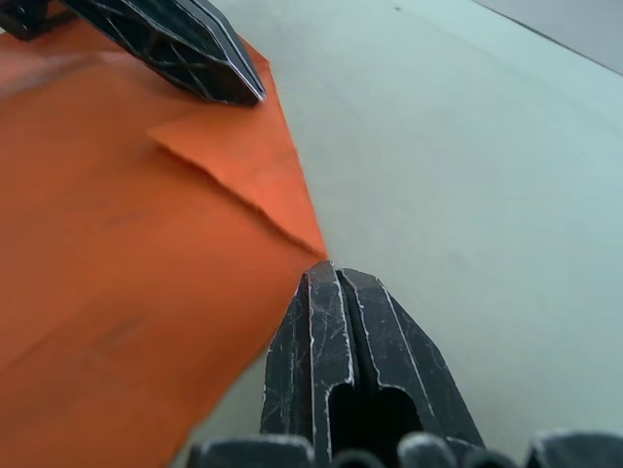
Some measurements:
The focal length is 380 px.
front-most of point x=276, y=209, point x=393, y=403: Point x=393, y=403.
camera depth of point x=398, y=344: 0.064 m.
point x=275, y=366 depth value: 0.063 m.
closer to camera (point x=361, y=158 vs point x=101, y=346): Point x=101, y=346.
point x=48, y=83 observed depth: 0.151 m.
